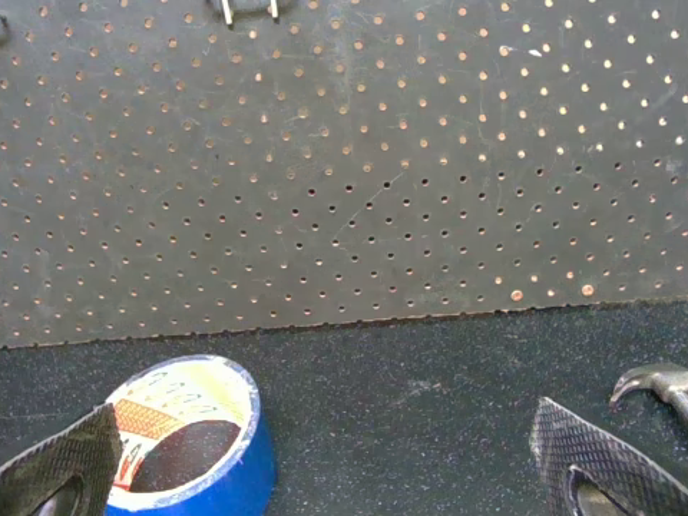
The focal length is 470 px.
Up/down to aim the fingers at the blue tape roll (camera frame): down
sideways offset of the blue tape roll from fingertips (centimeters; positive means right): -4.3
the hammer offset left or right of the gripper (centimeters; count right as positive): 19.4
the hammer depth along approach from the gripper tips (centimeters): 13.0
